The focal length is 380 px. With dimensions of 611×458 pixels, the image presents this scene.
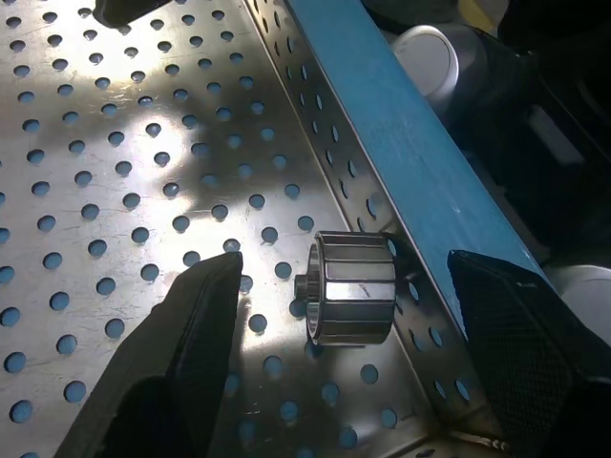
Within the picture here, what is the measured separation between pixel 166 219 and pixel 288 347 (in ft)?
0.204

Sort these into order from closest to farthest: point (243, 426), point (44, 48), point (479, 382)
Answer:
point (479, 382) → point (243, 426) → point (44, 48)

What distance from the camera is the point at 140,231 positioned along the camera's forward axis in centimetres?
13.1

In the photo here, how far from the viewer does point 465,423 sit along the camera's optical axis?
0.341 ft

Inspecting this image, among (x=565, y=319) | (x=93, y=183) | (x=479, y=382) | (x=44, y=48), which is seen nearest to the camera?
(x=565, y=319)

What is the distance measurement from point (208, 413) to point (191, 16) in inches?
6.85

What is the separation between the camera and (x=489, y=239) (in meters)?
0.114

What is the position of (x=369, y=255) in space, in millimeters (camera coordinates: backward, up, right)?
(-103, -6, 17)

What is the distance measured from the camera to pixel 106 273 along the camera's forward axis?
0.408ft

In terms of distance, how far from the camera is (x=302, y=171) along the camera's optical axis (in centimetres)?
14.8

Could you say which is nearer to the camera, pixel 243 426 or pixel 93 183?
pixel 243 426

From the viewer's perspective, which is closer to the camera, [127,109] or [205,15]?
[127,109]

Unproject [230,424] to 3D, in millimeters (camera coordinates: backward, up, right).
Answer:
(-111, -57, -23)

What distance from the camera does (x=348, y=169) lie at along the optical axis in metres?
0.128

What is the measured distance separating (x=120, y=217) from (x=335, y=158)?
0.080 meters

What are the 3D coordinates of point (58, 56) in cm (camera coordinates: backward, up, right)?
(-15.6, 7.5, -10.5)

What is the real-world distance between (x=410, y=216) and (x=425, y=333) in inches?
1.38

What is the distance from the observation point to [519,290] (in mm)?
73

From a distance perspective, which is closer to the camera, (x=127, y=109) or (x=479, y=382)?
(x=479, y=382)

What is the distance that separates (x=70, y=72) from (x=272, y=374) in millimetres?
147

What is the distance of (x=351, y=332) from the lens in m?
0.102

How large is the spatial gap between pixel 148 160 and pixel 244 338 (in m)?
0.077

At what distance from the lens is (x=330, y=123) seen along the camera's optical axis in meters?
0.131
